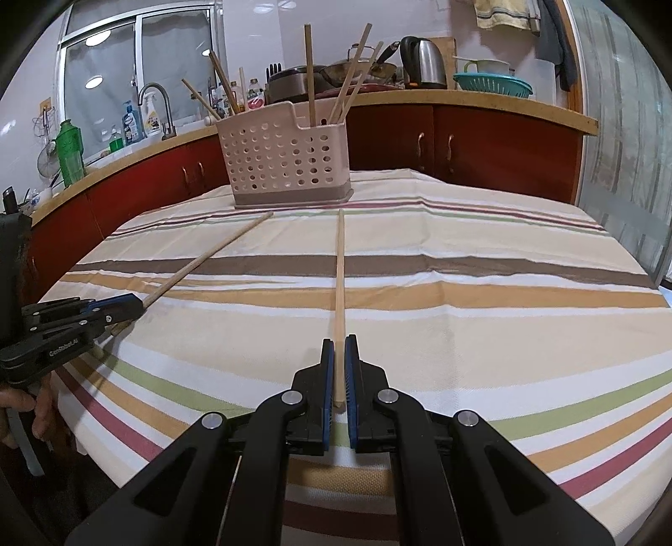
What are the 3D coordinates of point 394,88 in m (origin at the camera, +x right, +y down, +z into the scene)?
(0.230, -0.791, 0.812)

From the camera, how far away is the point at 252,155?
310 mm

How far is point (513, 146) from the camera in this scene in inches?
16.74

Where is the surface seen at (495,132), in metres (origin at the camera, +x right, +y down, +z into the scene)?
(0.366, -0.350, 0.437)

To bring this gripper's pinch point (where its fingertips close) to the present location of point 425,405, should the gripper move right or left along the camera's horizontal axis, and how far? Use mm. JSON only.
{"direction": "right", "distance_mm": 40}

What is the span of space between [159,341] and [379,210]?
0.857 ft

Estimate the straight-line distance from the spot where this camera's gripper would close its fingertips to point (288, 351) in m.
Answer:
0.032

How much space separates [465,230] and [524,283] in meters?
0.093

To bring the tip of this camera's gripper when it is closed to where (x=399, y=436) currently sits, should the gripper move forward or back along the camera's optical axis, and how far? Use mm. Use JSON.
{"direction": "back", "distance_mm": 69}

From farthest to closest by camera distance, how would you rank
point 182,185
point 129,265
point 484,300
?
point 182,185 > point 129,265 > point 484,300

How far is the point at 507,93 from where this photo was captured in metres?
0.520

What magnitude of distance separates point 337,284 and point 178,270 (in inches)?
7.03

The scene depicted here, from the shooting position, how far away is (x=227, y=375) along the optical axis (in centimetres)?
13.0

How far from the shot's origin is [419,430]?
0.061 m

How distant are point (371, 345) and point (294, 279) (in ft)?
0.284

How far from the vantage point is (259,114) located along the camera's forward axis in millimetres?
269

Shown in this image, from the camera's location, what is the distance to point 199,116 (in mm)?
1138

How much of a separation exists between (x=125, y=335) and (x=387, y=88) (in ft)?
3.575

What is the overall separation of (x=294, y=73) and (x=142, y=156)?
2.424ft

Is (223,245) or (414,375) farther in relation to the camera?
(223,245)

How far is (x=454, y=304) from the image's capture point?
154 millimetres

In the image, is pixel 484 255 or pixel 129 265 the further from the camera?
pixel 129 265

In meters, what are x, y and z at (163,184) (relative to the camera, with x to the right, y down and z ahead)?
(-0.607, -0.342, 0.697)

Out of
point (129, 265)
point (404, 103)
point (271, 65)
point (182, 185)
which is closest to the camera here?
point (129, 265)

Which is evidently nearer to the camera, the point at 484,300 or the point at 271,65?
the point at 484,300

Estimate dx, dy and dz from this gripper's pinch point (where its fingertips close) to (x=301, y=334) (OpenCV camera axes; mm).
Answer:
(-23, -5, 22)

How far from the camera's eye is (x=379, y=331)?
14.7 cm
